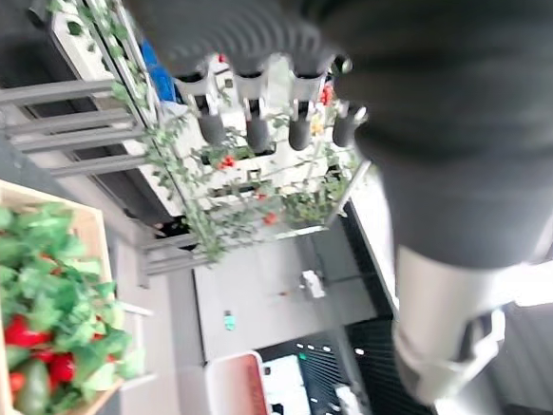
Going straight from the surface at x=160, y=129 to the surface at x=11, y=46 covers 0.55 meters.
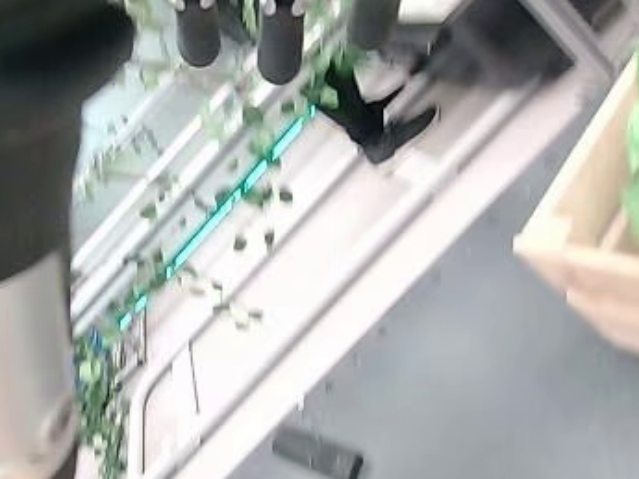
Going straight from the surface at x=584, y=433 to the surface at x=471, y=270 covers 0.21 meters.
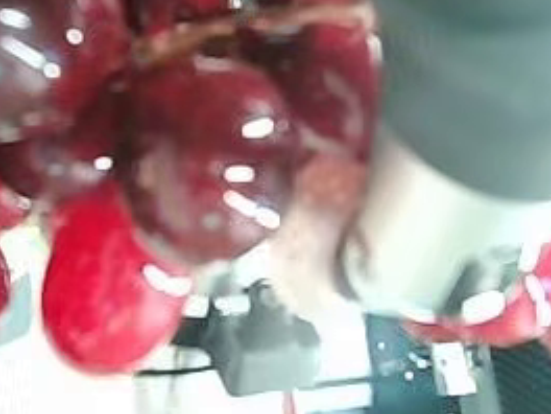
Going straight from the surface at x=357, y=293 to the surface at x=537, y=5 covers 0.05 meters.
